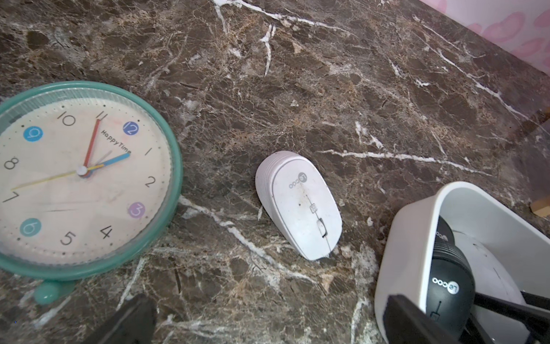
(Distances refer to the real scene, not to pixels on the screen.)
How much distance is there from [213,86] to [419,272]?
0.238 metres

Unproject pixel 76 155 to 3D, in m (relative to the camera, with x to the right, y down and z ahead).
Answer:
(-0.136, -0.010, 0.165)

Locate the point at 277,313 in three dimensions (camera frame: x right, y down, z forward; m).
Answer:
(0.001, 0.111, 0.208)

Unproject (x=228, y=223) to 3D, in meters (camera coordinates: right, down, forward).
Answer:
(-0.041, 0.042, 0.215)

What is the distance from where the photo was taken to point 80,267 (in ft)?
0.474

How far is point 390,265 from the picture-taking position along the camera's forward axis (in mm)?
228

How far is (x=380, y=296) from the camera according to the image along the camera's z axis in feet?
0.737

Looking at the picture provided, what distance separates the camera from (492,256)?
0.262m

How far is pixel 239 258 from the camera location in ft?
0.690

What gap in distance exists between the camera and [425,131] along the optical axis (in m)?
0.336

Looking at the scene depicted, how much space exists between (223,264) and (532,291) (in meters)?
0.352

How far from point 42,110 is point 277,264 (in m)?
0.208

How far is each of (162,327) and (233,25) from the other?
0.932 feet

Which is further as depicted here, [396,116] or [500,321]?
[396,116]

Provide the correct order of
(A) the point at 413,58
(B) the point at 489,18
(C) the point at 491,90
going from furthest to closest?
(B) the point at 489,18
(C) the point at 491,90
(A) the point at 413,58

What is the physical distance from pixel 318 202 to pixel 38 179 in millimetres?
202

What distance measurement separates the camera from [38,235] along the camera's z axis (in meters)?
0.147

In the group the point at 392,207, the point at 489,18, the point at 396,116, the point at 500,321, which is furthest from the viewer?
the point at 489,18

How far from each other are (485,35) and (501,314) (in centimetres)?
51.1

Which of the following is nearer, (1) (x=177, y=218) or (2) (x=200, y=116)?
(1) (x=177, y=218)

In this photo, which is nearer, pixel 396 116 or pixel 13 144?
pixel 13 144

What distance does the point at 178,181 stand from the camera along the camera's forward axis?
17.3cm

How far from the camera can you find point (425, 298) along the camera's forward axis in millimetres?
182
